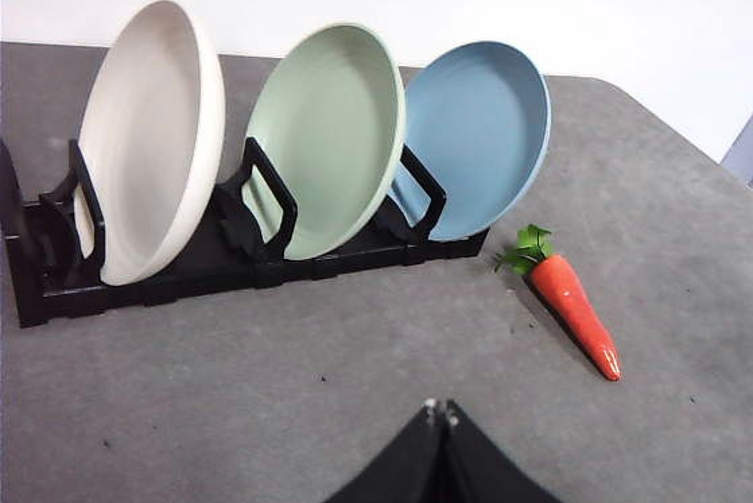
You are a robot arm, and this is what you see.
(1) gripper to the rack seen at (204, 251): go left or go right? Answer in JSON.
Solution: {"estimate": "left"}
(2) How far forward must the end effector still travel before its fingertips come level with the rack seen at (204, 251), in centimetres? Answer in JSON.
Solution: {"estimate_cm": 38.5}
